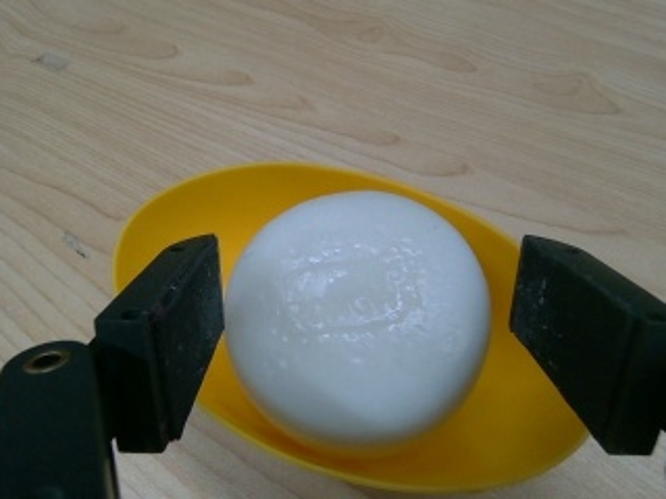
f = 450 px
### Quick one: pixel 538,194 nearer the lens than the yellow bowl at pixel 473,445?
No

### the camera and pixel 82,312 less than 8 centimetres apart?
No

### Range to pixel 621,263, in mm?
172 millimetres.

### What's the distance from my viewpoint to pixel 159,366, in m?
0.067 metres from the camera.

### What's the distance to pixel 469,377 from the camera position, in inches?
Around 3.9 inches.

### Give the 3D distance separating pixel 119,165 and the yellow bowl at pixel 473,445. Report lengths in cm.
It's about 19.0 centimetres.

